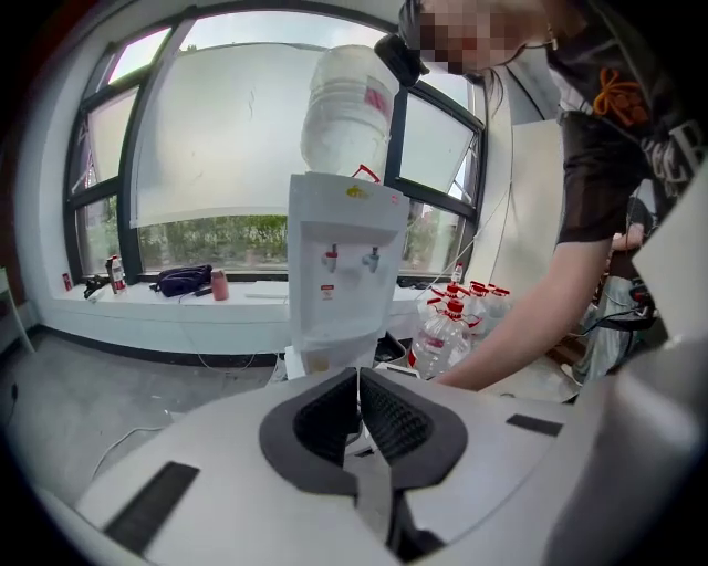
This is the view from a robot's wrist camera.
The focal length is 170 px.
* **depth reading for the spot at (402,215):** 41 centimeters
* **depth reading for the spot at (215,390):** 58 centimeters
* **depth reading for the spot at (212,317):** 60 centimeters
* **depth reading for the spot at (360,346):** 52 centimeters
* **depth reading for the spot at (343,301):** 44 centimeters
